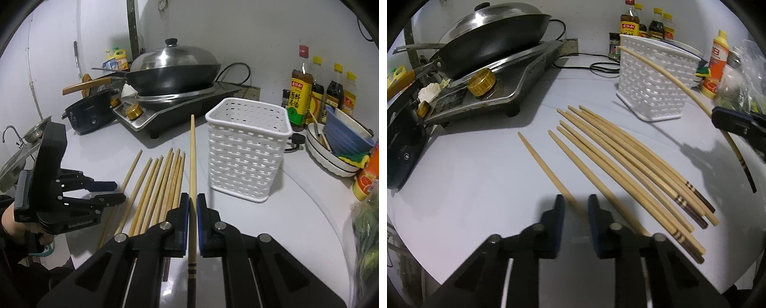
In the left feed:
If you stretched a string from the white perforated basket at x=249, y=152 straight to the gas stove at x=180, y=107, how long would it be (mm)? 226
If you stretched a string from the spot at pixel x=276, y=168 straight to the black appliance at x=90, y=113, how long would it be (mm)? 577
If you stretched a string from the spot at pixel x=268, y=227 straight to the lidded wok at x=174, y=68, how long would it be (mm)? 367
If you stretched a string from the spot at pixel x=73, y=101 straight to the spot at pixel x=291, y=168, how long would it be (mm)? 1727
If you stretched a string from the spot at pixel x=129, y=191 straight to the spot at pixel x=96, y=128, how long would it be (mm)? 404
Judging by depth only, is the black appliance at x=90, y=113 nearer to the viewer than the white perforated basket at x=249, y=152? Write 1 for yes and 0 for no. 0
